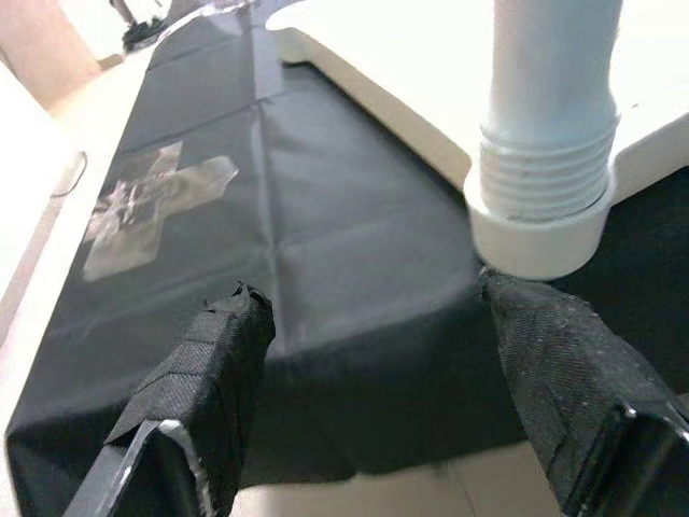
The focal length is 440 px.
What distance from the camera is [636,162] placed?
0.608 feet

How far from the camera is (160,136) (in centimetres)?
41.1

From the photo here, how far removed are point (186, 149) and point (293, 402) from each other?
0.854 ft

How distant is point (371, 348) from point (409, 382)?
0.026 meters

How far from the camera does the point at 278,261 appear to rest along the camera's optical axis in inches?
9.97

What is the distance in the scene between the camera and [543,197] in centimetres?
15.8

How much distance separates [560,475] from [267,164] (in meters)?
0.293

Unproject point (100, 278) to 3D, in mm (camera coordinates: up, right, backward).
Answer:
(-11, -165, -286)

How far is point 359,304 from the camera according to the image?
0.216m

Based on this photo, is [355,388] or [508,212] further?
[355,388]

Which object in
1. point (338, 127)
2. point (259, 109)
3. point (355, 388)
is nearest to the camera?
point (355, 388)

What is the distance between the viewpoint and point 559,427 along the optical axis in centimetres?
7.4

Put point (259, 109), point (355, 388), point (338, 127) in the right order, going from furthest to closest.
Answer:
point (259, 109) > point (338, 127) > point (355, 388)

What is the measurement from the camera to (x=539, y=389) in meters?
0.081

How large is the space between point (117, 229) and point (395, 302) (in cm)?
22.6

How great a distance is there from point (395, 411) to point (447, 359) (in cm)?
4.1

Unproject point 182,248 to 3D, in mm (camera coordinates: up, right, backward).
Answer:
(9, -110, -285)

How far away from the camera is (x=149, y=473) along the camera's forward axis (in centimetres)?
5.9

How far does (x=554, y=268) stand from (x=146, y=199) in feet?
0.960

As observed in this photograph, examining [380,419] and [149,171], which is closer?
[380,419]

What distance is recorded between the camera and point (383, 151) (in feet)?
0.980

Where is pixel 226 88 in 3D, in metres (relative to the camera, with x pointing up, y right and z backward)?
(0.175, -0.127, -0.444)
